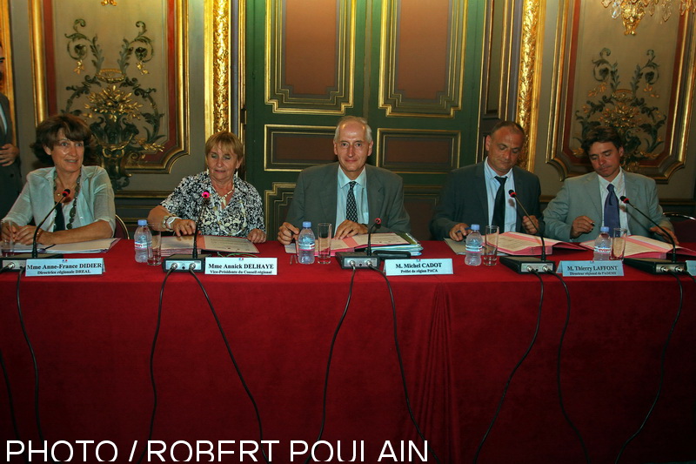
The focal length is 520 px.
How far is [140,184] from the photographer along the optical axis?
13.1ft

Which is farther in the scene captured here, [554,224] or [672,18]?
[672,18]

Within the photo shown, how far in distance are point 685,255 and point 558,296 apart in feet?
2.55

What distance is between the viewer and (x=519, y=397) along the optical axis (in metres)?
1.74

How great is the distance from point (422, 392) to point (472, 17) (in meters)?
3.57

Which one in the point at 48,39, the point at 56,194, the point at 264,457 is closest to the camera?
the point at 264,457

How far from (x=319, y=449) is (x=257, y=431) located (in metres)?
0.21

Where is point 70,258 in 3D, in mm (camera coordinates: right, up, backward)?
(-970, -91, -1809)

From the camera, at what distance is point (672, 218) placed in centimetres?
487

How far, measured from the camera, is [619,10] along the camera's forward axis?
3.88 meters

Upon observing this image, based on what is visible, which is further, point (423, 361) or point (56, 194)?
point (56, 194)

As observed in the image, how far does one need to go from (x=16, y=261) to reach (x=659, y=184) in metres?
4.89

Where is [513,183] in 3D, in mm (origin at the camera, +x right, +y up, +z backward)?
(961, 283, -3008)

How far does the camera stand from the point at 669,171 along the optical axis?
4.61m

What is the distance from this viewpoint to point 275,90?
413 cm

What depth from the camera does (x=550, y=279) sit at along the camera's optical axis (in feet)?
5.73

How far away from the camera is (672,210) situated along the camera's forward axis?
4695mm

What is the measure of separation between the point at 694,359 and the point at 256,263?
155cm

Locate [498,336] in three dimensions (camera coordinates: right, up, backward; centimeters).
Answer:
(50, -34, -171)

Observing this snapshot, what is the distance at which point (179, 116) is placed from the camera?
12.9ft

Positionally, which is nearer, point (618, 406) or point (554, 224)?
point (618, 406)

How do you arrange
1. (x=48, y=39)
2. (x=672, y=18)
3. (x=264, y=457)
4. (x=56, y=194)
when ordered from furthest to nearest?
(x=672, y=18) > (x=48, y=39) > (x=56, y=194) > (x=264, y=457)

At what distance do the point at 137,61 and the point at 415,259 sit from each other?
3.05 meters
